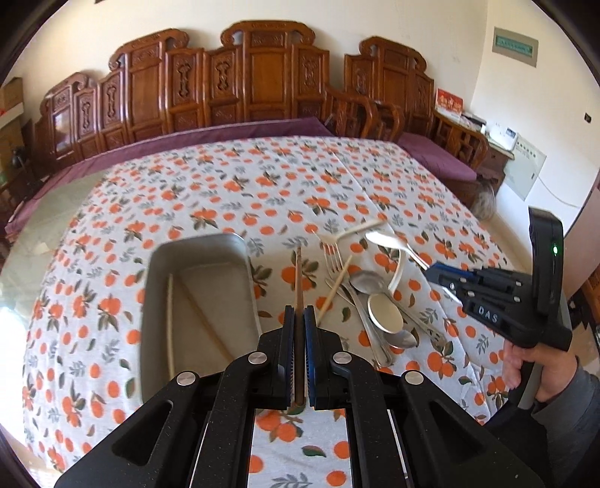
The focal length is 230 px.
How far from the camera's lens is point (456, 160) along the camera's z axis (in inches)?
40.26

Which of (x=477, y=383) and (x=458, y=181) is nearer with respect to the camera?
(x=477, y=383)

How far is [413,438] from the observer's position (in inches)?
1.76

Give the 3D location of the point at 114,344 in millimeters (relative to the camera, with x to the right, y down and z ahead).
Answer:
(-234, 113, 205)

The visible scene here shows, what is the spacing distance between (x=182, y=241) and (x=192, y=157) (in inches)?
15.46

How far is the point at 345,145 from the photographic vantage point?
2.105 feet

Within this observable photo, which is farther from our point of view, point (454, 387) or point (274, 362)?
point (454, 387)

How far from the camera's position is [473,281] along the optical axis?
7.60 inches

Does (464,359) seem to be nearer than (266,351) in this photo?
No

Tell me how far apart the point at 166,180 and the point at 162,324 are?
1.223ft

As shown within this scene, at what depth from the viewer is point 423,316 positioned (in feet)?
0.896

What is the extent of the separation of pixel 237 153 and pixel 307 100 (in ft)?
2.784

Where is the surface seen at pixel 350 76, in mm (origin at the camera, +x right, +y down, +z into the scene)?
(306, -1073, 1049)

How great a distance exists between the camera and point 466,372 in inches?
8.49

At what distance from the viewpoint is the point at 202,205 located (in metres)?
0.393

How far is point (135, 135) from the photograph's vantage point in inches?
37.54

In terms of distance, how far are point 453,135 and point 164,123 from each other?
175.2cm
